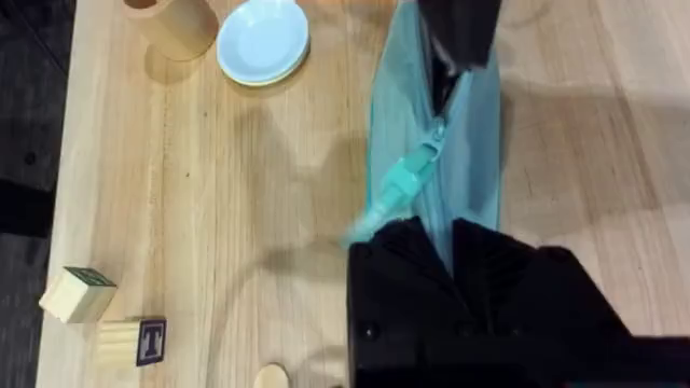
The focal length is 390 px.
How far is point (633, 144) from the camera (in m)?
0.263
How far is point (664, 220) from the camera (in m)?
0.249
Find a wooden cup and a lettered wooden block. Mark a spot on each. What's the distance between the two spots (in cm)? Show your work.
Wooden cup: at (176, 23), depth ≈ 30.8 cm
Lettered wooden block: at (76, 300), depth ≈ 27.4 cm
Offset across the image ≈ 21.6 cm
Depth offset = 30.8 - 27.4 = 3.4 cm
Total distance = sqrt(offset across the image^2 + depth offset^2) = sqrt(21.6^2 + 3.4^2) = 21.9 cm
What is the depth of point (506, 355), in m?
0.095
